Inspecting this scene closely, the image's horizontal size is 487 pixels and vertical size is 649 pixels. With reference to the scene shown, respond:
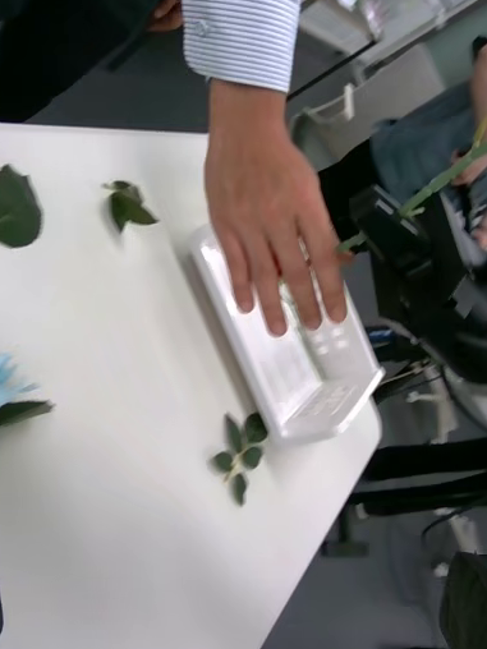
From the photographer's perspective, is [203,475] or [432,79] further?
[432,79]

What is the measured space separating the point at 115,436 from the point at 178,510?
0.127 m

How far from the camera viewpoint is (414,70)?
1.983 meters

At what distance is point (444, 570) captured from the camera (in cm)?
311.4

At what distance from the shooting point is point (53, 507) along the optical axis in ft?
1.585

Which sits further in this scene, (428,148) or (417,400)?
(417,400)

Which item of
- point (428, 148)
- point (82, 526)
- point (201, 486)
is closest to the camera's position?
point (82, 526)

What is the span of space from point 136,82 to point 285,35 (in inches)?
75.47

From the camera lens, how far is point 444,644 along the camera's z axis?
2837 millimetres

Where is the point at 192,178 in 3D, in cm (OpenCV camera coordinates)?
(-8.8, -25.0, 85.0)

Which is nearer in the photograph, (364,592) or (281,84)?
(281,84)

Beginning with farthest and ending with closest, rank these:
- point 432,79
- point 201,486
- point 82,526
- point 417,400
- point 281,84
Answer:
1. point 417,400
2. point 432,79
3. point 201,486
4. point 82,526
5. point 281,84

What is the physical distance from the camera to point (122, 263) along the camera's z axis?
65.6cm

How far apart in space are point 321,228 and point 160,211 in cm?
41.5

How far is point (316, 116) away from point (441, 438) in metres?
2.509

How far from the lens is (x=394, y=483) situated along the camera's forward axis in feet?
9.010

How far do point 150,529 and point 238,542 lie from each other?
0.162m

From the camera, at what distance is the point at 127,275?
659 millimetres

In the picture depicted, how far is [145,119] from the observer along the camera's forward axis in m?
2.030

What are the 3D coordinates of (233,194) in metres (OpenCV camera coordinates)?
(-0.009, -0.105, 0.405)

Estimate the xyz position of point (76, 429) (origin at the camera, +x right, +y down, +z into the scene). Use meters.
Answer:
(-0.179, 0.113, 0.530)

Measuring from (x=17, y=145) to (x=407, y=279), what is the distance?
0.473 m

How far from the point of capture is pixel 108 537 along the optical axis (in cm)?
52.2
